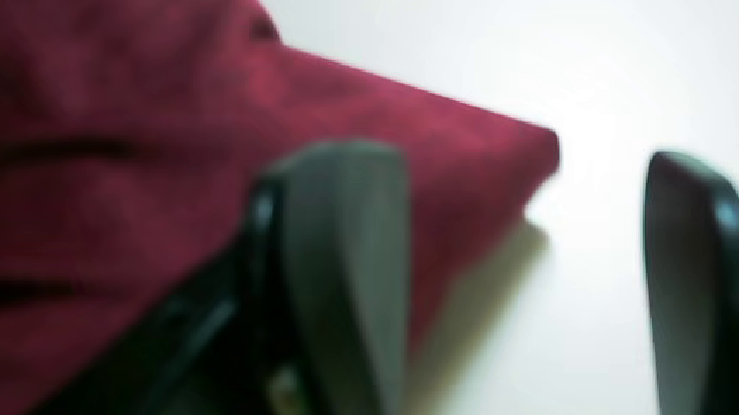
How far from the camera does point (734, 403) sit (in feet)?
0.26

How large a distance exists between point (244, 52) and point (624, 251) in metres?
0.13

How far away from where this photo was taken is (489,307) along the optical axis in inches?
7.91

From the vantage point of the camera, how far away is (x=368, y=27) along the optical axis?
0.26 m

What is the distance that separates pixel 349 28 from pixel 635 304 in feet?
0.42

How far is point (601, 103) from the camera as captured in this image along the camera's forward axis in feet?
0.75

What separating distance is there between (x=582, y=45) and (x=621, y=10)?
0.78 inches

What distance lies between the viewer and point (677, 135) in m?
0.22

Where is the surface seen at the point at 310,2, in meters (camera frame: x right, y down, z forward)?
(-0.017, -0.067, 0.268)

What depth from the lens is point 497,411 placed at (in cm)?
18.7

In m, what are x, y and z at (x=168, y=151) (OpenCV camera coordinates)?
(-0.050, -0.014, 0.217)

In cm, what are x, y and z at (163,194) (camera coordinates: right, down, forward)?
(-5.1, -0.3, 21.3)

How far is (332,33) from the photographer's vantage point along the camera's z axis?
261 mm

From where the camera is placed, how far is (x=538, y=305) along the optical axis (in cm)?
19.9

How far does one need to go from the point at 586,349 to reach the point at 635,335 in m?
0.01

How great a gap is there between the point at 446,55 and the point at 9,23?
0.14m

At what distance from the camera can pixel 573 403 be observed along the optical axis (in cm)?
18.4

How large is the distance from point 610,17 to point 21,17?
18.5 cm
